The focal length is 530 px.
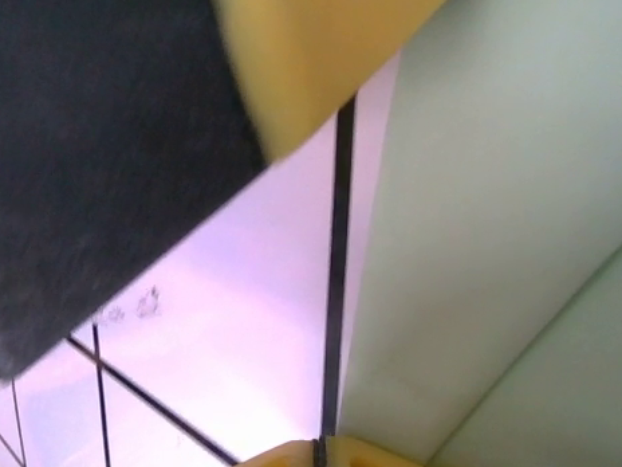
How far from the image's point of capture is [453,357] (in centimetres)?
7.7

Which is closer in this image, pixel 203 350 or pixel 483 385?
pixel 483 385

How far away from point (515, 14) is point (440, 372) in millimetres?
49

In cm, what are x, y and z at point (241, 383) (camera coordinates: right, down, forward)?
(-1.5, 3.3, 11.5)

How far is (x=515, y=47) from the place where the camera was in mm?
65

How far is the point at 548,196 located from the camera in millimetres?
65

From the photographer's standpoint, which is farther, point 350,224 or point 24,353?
point 350,224

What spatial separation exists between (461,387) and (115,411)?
0.423 feet

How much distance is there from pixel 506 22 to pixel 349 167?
0.031 meters

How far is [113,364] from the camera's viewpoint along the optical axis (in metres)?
0.162

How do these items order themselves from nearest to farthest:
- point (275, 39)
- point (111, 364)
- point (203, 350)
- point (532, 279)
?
point (275, 39)
point (532, 279)
point (203, 350)
point (111, 364)

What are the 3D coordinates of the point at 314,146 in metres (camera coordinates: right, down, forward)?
(0.001, -0.014, 0.090)

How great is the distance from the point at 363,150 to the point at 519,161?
2.5 centimetres

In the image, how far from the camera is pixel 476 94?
0.228 ft

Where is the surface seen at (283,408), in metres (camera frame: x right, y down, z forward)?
(-0.006, 0.036, 0.106)

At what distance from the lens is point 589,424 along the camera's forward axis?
6.4 centimetres

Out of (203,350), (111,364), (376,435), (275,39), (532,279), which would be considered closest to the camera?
(275,39)

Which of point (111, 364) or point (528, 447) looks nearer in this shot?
point (528, 447)

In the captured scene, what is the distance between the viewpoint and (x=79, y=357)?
18.1cm

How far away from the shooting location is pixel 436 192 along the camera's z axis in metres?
0.075

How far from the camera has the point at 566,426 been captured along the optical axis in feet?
0.218

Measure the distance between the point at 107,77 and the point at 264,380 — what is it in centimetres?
7.9

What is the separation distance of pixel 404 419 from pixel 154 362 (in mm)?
82
